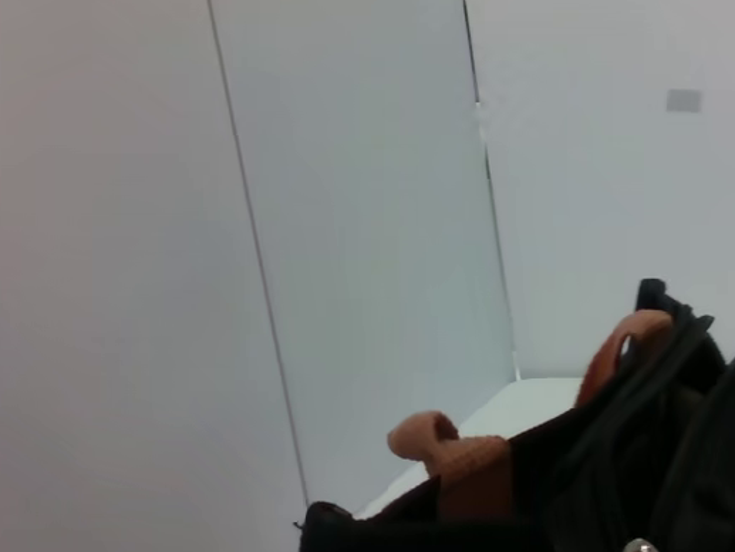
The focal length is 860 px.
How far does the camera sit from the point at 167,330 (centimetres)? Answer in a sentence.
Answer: The image puts the point at 167,330 at a depth of 51.4 centimetres.
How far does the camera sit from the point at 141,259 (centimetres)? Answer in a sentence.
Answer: The image puts the point at 141,259 at a depth of 50.1 centimetres.
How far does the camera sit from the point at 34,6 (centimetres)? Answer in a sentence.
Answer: The image puts the point at 34,6 at a depth of 44.8 centimetres.
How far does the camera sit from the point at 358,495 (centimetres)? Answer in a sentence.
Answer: The image puts the point at 358,495 at a depth of 68.3 centimetres.
